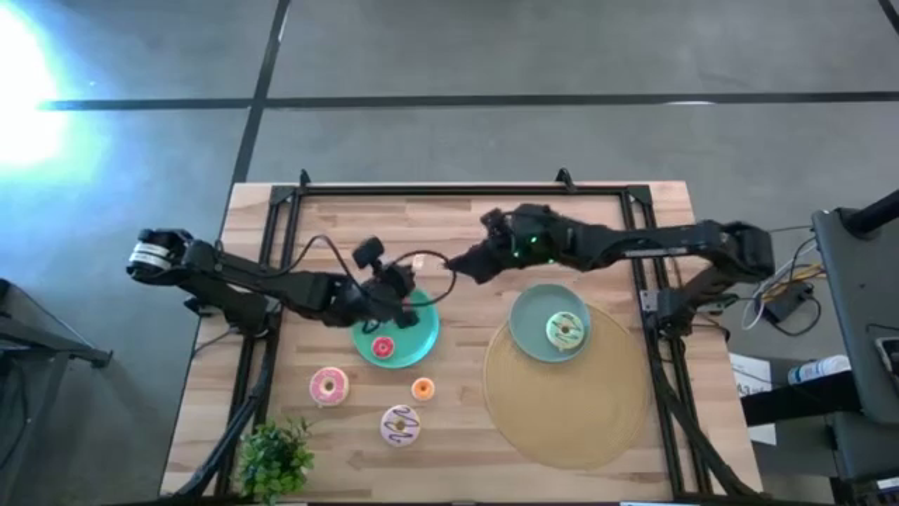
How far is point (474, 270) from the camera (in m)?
0.74
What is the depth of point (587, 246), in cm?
73.6
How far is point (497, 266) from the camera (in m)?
0.80
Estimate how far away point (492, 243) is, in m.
0.79
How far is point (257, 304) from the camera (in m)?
0.91
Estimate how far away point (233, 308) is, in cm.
86.7
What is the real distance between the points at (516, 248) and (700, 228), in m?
0.28
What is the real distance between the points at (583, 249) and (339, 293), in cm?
41.2
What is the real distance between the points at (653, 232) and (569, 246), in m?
0.13
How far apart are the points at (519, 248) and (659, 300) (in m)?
0.36
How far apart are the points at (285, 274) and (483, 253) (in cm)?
32.5
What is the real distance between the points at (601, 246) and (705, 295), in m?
0.24
